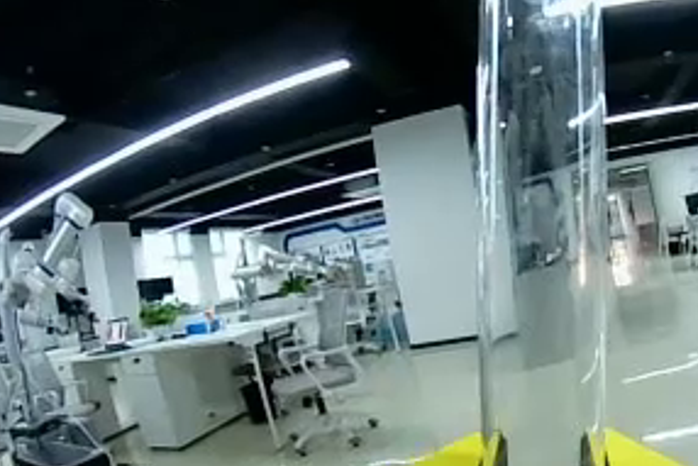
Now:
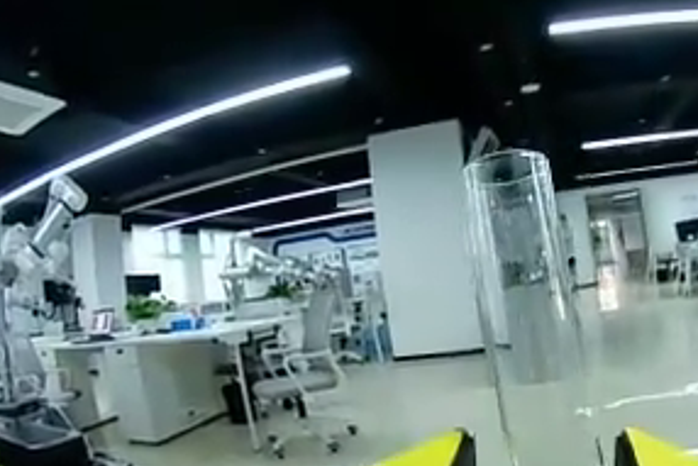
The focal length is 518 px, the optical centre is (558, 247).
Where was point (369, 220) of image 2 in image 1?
[378, 209]
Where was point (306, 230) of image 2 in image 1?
[316, 222]
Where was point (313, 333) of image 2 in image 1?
[329, 328]
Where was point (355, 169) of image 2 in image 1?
[361, 159]
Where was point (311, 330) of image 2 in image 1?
[326, 325]
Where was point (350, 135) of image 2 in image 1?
[354, 126]
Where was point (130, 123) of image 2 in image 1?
[132, 130]
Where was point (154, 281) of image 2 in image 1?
[167, 284]
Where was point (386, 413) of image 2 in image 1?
[407, 403]
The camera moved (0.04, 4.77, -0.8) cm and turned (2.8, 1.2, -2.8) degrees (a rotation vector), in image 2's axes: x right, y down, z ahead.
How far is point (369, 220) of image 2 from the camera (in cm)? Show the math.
In image 1: (378, 209)
Lens distortion: too large to triangulate
Estimated depth ~ 532.8 cm
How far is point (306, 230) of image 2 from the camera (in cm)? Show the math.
In image 1: (316, 222)
Lens distortion: too large to triangulate
Estimated depth ~ 532.3 cm
